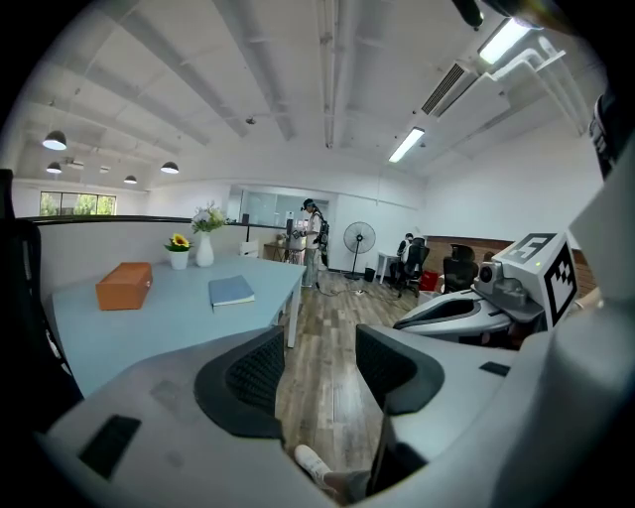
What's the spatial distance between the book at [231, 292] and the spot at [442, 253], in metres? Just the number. 4.0
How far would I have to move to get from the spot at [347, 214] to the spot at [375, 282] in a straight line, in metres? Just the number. 1.9
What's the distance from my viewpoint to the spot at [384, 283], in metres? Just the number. 3.6
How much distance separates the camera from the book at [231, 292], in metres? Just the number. 0.5
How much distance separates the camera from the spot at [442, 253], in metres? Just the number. 3.0
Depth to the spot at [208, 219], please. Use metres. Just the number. 0.7
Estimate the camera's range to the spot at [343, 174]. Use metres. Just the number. 3.7
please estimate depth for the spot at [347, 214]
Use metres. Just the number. 3.9
